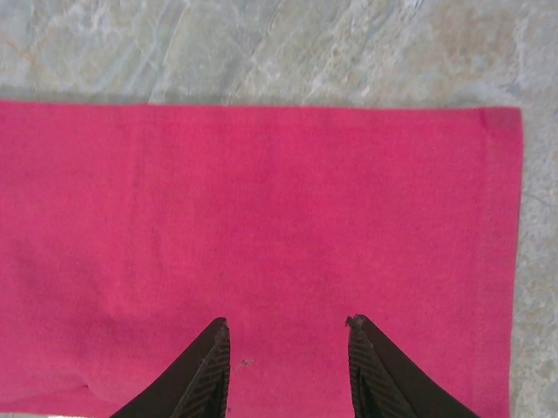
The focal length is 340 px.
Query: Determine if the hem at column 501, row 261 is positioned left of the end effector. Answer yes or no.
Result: no
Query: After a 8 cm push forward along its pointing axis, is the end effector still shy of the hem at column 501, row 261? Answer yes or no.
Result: yes
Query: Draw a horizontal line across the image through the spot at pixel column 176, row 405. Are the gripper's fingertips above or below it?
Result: above
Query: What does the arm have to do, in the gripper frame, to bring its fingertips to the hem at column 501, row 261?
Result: 13.4 cm to the right, then 4.8 cm down, then 10.6 cm forward
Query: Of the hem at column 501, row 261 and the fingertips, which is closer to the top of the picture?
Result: the hem at column 501, row 261
